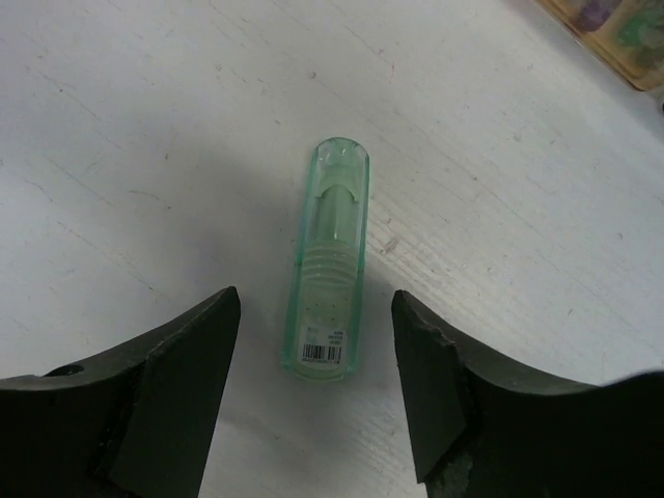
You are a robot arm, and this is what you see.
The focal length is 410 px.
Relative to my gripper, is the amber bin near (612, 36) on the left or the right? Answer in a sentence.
The amber bin lies to the gripper's right.
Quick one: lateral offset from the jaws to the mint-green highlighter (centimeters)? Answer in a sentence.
Laterally, the mint-green highlighter lies away from the gripper tips by 0.6 cm to the right.
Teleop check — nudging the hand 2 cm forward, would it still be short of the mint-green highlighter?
No.
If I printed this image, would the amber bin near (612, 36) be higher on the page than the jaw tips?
Yes.
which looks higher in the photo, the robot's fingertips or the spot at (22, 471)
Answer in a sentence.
The robot's fingertips are higher in the photo.
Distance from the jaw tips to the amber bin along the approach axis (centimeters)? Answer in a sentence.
In the gripper's forward direction, the gap from the tips to the amber bin measures 7.1 cm.
